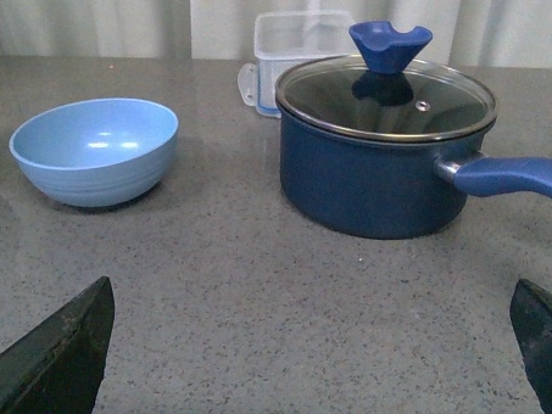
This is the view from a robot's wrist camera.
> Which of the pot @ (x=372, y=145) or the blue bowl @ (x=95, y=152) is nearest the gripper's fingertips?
the pot
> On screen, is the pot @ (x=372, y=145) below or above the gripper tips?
above
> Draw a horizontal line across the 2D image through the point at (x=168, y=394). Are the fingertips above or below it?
above
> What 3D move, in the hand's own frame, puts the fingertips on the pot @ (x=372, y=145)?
right 6.3 cm, down 6.8 cm and forward 21.1 cm
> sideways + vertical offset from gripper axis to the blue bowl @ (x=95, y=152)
left 16.6 cm and down 13.4 cm
